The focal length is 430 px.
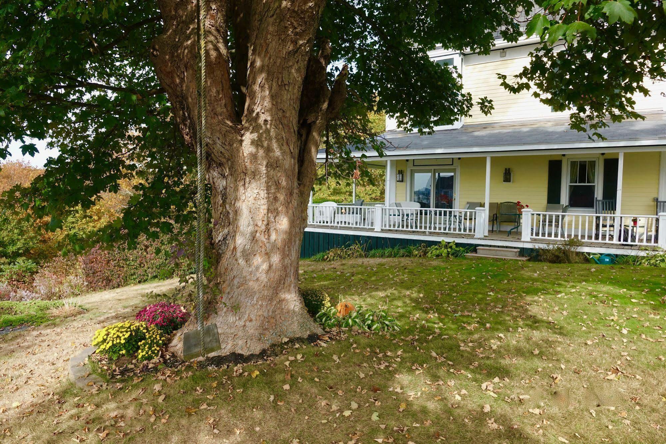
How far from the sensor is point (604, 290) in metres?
8.05

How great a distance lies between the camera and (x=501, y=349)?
555cm

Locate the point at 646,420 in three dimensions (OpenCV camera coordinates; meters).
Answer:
(2.90, 1.84, 4.02)

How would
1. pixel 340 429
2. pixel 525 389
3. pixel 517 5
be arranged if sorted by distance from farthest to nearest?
1. pixel 517 5
2. pixel 525 389
3. pixel 340 429

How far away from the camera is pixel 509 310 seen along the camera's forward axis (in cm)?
705

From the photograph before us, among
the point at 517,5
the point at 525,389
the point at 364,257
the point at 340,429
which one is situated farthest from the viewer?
the point at 364,257

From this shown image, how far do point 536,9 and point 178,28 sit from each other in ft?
55.6

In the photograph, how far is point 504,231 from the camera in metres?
14.6

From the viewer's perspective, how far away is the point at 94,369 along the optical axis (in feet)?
15.7

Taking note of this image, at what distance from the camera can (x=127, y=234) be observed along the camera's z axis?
5926mm

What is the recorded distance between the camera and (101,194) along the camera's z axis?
21.2 meters

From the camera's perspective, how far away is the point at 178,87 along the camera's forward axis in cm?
478

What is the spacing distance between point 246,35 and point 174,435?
456cm

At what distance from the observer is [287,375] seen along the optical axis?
14.8 ft

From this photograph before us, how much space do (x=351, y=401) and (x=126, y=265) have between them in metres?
10.6

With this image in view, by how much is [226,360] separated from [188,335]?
43.5 inches

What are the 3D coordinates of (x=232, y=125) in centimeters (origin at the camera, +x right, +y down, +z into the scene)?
(-110, -106, 478)

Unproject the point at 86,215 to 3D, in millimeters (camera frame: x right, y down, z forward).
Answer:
(-3653, -101, 6430)

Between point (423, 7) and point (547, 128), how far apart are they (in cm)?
765

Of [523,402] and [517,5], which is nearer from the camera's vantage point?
[523,402]

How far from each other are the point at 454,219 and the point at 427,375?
10.6m

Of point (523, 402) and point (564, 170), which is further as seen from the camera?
point (564, 170)

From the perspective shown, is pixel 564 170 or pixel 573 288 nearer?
pixel 573 288
